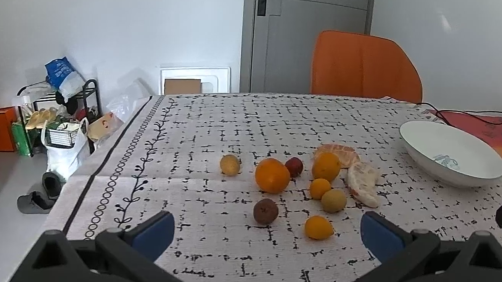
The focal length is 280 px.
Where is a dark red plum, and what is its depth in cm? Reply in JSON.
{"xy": [265, 211], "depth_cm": 27.7}
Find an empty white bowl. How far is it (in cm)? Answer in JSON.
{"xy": [451, 153], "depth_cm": 45.0}
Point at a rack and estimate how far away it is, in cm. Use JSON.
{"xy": [97, 93], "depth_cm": 169.9}
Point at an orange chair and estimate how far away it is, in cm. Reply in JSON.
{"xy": [363, 63], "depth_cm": 97.9}
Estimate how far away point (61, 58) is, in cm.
149.5
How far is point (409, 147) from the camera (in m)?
0.396
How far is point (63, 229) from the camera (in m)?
0.231
